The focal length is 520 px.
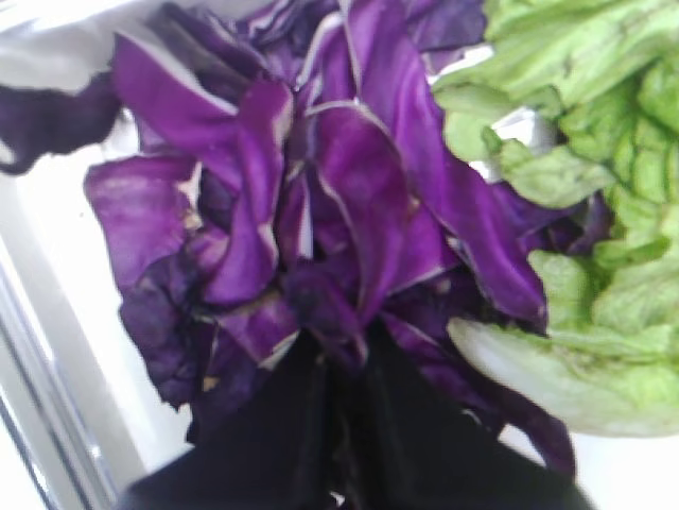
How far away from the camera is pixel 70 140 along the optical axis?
11.6 centimetres

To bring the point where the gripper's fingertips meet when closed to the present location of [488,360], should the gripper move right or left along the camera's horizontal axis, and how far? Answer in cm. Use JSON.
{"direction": "right", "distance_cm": 3.4}

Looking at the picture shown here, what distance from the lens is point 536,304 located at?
11.3 centimetres

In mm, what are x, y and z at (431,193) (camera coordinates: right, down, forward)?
(20, -8, 117)

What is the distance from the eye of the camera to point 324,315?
0.109 metres

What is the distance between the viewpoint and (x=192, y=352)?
12.2 centimetres

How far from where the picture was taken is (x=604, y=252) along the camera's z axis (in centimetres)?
11.5

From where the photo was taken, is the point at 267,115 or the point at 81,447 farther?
the point at 81,447

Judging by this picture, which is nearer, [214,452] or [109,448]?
[214,452]

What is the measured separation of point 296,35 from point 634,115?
0.243ft

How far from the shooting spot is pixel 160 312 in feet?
0.380

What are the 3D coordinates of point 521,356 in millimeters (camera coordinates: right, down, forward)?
(42, 30, 123)

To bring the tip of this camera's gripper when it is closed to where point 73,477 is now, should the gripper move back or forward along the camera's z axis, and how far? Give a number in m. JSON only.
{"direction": "forward", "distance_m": 0.022}

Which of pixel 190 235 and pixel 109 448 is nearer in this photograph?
pixel 190 235

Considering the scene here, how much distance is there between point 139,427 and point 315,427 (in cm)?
9.7

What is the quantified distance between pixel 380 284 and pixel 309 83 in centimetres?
4.6

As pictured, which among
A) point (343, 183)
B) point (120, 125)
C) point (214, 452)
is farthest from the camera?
point (120, 125)

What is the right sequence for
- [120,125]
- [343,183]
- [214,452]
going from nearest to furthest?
[214,452] → [343,183] → [120,125]

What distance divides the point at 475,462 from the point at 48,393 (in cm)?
12.1

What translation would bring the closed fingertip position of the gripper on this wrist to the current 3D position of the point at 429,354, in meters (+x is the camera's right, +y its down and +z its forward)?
(0.020, 0.001, 0.003)

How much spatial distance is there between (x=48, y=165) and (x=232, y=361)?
69 mm

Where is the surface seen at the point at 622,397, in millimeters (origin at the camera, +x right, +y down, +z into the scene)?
(64, 38, 119)

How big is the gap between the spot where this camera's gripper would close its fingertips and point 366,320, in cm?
1.6

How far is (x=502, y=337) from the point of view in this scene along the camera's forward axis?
0.404 feet

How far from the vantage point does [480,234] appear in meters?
0.115

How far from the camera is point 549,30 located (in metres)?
0.110

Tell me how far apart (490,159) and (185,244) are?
7.5cm
